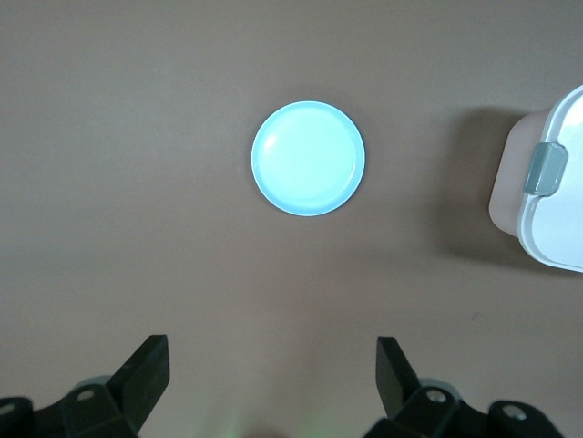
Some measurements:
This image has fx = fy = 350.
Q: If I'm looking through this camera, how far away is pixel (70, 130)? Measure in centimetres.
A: 59.8 centimetres
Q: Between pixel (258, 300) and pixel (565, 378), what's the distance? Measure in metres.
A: 0.587 metres
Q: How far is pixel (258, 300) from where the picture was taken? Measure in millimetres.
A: 642 millimetres
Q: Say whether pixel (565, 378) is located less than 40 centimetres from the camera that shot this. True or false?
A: false
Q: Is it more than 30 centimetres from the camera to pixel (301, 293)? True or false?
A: true
